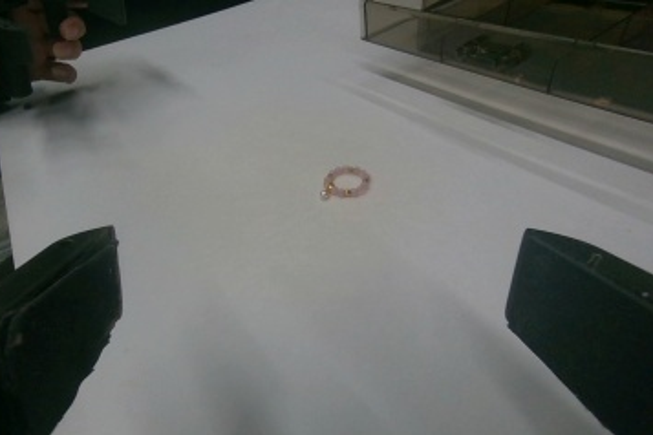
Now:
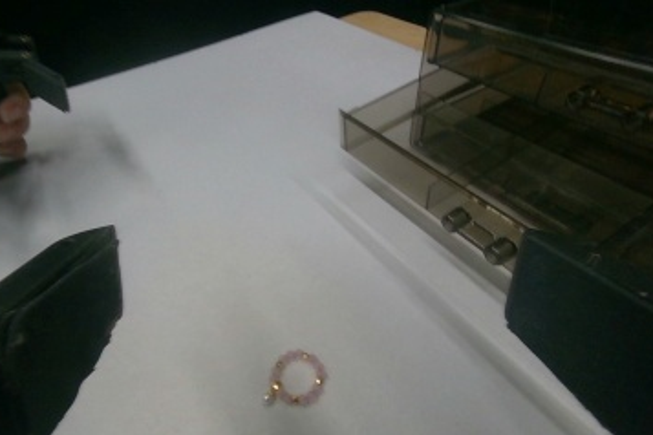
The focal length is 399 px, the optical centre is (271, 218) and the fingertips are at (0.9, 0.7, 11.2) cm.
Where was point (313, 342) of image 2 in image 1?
[357, 162]
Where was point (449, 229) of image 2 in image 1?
[461, 61]
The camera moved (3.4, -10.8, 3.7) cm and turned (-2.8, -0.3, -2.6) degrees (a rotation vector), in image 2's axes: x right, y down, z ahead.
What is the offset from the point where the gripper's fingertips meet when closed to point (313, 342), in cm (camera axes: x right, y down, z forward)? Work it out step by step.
In image 1: (357, 162)
Lens distortion: small
Corrected for the turn = (357, 162) rotated by (2.8, 0.3, 2.6) degrees = (363, 146)
Disparity in y = 146 - 342 = -196 px
Pixels from centre = 146 - 218 = -72 px
Depth = (focal length * move down - pixels from centre * move ahead) / disparity = (399 * (-10.8) - (-72) * 3.7) / (-196) = (-4309.2 - (-266.4)) / (-196) = -4042.8 / (-196) = 20.6 cm
Right of the camera = (x - centre x) * depth / focal length = (313 - 271) * 20.6 / 399 = 2.2 cm
Down from the camera = (y - centre y) * depth / focal length = (342 - 218) * 20.6 / 399 = 6.4 cm
From the fingertips = (right, down, depth) - fingertips = (2.2, 6.4, 20.6) - (0.9, 0.7, 11.2) = (1.3, 5.7, 9.4) cm
Between the fingers? no
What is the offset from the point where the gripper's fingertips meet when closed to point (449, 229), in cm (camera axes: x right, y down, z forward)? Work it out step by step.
In image 1: (461, 61)
Lens distortion: small
Corrected for the turn = (461, 61) rotated by (2.8, 0.3, 2.6) degrees = (475, 47)
Disparity in y = 47 - 229 = -182 px
Pixels from centre = 47 - 218 = -171 px
Depth = (focal length * move down - pixels from centre * move ahead) / disparity = (399 * (-10.8) - (-171) * 3.7) / (-182) = (-4309.2 - (-632.7)) / (-182) = -3676.5 / (-182) = 20.2 cm
Right of the camera = (x - centre x) * depth / focal length = (449 - 271) * 20.2 / 399 = 9.0 cm
Down from the camera = (y - centre y) * depth / focal length = (229 - 218) * 20.2 / 399 = 0.6 cm
From the fingertips = (right, down, depth) - fingertips = (9.0, 0.6, 20.2) - (0.9, 0.7, 11.2) = (8.1, -0.1, 9.0) cm
Between the fingers? no
